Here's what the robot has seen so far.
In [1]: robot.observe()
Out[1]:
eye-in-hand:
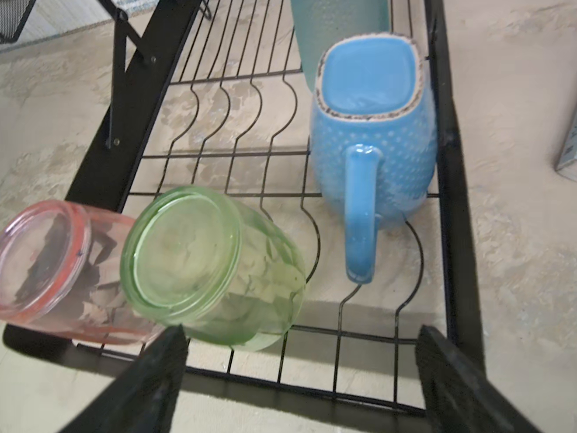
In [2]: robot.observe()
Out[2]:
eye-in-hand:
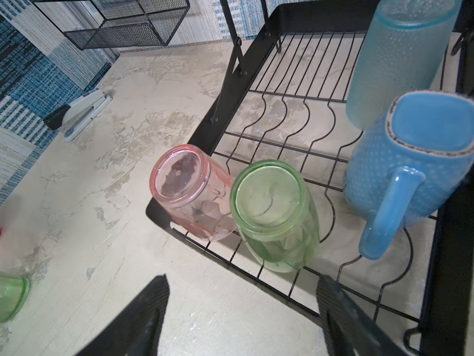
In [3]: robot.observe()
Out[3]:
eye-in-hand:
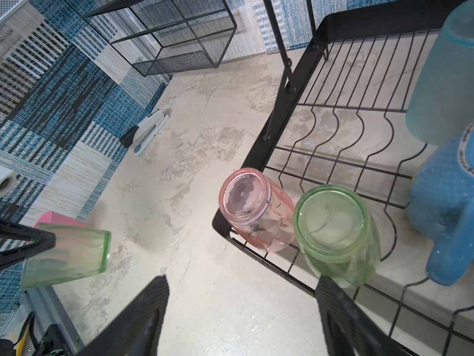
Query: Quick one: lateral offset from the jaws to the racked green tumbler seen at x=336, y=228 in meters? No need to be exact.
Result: 0.08 m to the right
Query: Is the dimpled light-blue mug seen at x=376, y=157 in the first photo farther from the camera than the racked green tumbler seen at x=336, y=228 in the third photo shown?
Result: no
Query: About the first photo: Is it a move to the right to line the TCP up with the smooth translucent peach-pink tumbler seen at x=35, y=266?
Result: no
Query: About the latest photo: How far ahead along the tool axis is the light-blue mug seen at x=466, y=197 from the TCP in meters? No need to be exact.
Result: approx. 0.06 m
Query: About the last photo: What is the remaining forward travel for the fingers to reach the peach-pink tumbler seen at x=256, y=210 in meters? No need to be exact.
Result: approx. 0.11 m
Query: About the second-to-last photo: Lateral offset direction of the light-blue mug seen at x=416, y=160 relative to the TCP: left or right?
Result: right
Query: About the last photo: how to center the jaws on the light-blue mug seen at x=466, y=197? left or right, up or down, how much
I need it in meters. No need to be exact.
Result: 0.16 m to the right, 0.01 m up
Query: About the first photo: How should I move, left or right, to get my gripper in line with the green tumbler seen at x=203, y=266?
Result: left
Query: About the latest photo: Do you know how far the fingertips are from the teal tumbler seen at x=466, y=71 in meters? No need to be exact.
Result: approx. 0.25 m
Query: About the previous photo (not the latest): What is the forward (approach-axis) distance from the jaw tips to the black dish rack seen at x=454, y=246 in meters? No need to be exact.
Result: approx. 0.06 m
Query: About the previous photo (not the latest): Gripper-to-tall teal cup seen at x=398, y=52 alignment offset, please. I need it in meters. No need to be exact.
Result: 0.14 m to the right, 0.10 m up
